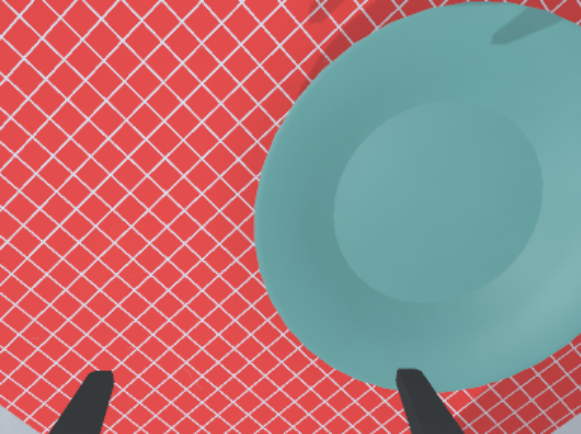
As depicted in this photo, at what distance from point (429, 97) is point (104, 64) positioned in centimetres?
13.5

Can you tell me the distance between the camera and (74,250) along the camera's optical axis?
21.1 centimetres

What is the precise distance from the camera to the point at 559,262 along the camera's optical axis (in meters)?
0.231

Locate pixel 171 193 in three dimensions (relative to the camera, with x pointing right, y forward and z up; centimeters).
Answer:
(-5.4, 20.8, 1.0)

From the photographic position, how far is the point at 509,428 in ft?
0.897

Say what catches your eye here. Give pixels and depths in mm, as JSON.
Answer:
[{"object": "plate", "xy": [456, 196], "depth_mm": 222}]

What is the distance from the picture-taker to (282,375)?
9.67 inches

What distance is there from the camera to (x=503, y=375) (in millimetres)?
233

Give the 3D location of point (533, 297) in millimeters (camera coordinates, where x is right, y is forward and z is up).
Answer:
(112, 235, -38)

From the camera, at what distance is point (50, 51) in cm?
18.4

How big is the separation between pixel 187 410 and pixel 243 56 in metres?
0.177

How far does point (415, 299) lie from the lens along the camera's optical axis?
0.774 ft

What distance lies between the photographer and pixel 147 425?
0.804 feet
